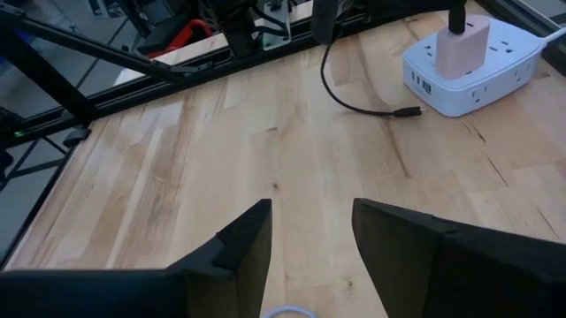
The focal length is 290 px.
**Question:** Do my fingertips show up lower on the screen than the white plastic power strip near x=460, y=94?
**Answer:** Yes.

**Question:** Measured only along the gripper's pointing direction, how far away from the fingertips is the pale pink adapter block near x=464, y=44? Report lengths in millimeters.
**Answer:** 193 millimeters ahead.

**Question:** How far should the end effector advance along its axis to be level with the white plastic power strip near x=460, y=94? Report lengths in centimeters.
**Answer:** Approx. 19.2 centimeters.

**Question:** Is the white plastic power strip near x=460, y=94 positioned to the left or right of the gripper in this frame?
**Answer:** The white plastic power strip near x=460, y=94? right.

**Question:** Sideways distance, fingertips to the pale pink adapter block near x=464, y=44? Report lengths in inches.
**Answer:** Probably 6.3 inches right.

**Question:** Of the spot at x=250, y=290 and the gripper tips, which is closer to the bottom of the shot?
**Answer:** The spot at x=250, y=290 is closer to the bottom edge than the gripper tips.

